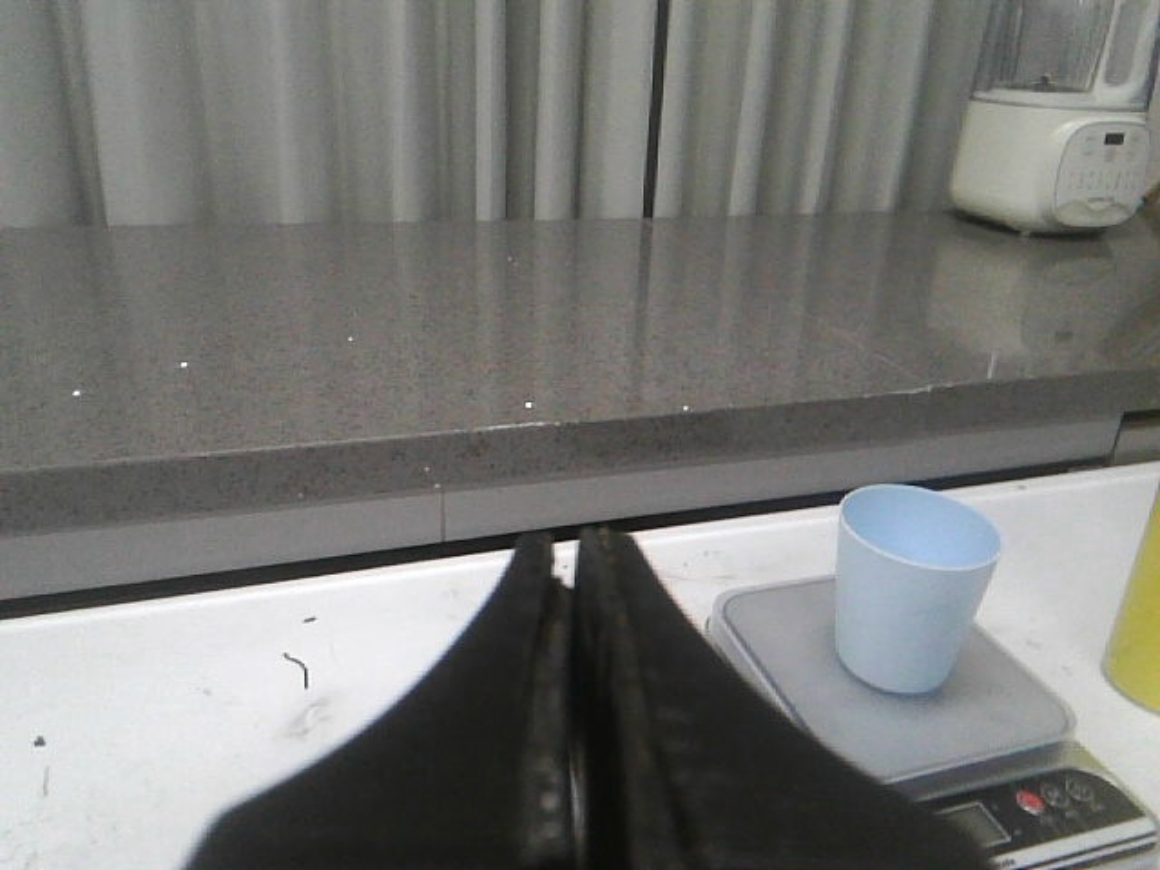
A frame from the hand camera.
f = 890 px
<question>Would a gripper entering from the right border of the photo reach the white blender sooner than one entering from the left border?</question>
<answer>yes</answer>
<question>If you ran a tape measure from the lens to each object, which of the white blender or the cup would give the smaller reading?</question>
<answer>the cup</answer>
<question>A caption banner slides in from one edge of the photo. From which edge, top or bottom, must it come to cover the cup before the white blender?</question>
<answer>bottom</answer>
